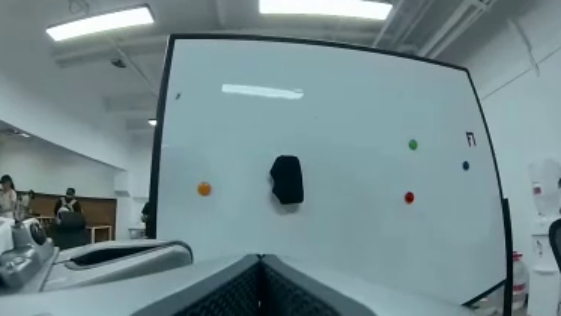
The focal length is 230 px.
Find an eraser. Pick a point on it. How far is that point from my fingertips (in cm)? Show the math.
Where the fingertips would meet: pixel (246, 249), depth ≈ 10.7 cm
Eraser: pixel (288, 179), depth ≈ 51.3 cm
Ahead = object depth − fingertip depth = 51.3 − 10.7 = 40.6 cm
Right of the fingertips ≈ 6.9 cm
Down from the fingertips ≈ 3.2 cm
Total distance = √(ahead² + right² + down²) = √(40.6² + 6.9² + 3.2²) = 41.3 cm
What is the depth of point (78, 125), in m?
3.86
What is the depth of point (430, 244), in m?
0.54
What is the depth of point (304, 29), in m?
3.03
